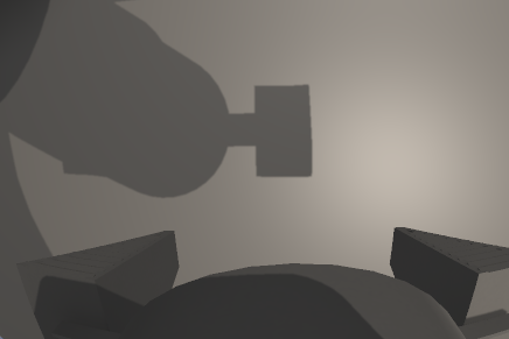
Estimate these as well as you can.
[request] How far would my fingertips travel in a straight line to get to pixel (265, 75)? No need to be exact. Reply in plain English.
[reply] The straight-line distance between the gripper tips and pixel (265, 75) is 9 centimetres.
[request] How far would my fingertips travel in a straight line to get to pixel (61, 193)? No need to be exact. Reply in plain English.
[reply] The straight-line distance between the gripper tips and pixel (61, 193) is 15 centimetres.
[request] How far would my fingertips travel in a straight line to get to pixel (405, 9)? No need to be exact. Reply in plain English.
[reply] The straight-line distance between the gripper tips and pixel (405, 9) is 13 centimetres.
